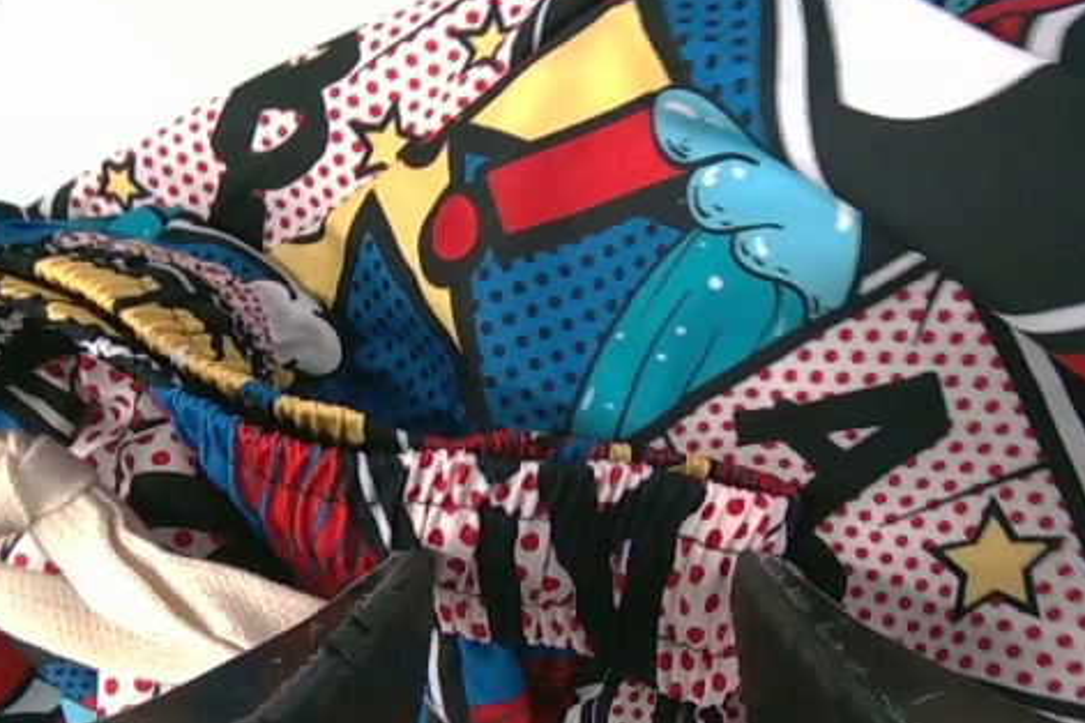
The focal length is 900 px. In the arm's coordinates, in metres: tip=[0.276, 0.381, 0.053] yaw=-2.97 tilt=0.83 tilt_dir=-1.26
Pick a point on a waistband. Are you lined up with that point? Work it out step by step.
Waistband: at (554, 477)
Going straight down, the gripper lands at: (579, 572)
Offset right in the image ≈ -0.002 m
Offset up in the image ≈ 0.017 m
Image right, in the arm's axes = (cos(yaw), sin(yaw)) = (cos(-2.97), sin(-2.97)) = (-0.985, -0.171)
Image up, in the arm's axes = (-sin(yaw), cos(yaw)) = (0.171, -0.985)
Move = offset right × image right + offset up × image up = -0.002 × (-0.985, -0.171) + 0.017 × (0.171, -0.985) = (0.005, -0.016) m
Target = tip + move = (0.276, 0.381) + (0.005, -0.016) = (0.281, 0.365) m
Length of the move = √(0.005² + (-0.016)²) = 0.017 m
Lined up (within 0.02 m)? 0.017 < 0.02, so yes
